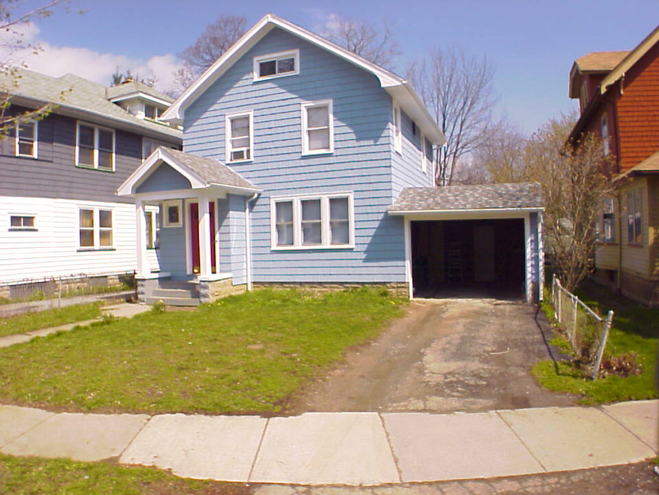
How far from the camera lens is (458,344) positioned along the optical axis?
957 centimetres

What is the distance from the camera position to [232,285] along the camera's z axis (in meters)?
15.3

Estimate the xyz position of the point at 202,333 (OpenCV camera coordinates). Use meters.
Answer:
(-2.41, 1.64, 10.00)

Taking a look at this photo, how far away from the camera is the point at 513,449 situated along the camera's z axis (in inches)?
201

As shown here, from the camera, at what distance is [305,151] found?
1558 cm

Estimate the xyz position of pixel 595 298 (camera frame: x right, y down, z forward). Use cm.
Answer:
(777, 149, 1538)

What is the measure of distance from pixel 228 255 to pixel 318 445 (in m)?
10.7

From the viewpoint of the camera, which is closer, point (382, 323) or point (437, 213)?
point (382, 323)

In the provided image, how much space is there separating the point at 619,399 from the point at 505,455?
2.28 meters

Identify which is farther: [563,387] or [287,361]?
[287,361]

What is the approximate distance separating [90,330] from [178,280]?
5751 millimetres

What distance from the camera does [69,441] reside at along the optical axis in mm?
5305

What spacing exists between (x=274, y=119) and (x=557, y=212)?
8413 millimetres

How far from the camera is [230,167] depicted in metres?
16.5

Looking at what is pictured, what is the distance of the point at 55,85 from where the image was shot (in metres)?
20.3

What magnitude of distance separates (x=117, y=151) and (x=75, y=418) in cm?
1712

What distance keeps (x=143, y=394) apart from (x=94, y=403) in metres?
0.57

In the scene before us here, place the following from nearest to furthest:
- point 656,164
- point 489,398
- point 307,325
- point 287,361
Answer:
1. point 489,398
2. point 287,361
3. point 307,325
4. point 656,164

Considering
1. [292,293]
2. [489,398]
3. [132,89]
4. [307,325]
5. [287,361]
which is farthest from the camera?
[132,89]

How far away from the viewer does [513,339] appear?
9.74 m

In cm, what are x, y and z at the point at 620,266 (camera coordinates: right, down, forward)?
(882, 57, 1598)

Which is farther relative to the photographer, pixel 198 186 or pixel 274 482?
pixel 198 186

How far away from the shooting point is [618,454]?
195 inches
